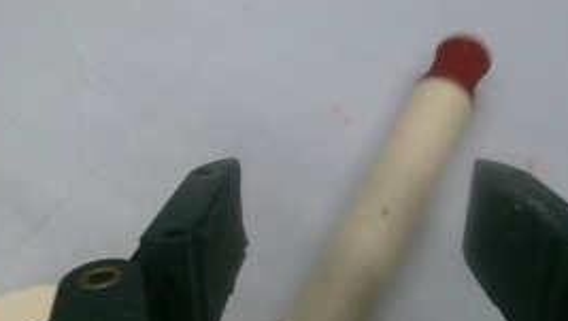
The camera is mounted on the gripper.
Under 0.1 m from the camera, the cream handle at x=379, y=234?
No.
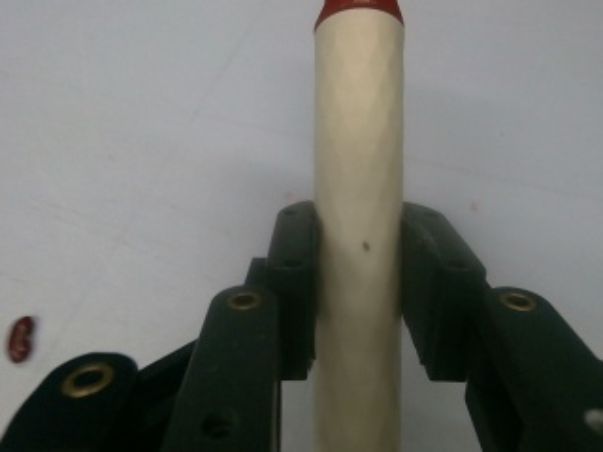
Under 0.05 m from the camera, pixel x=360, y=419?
No.
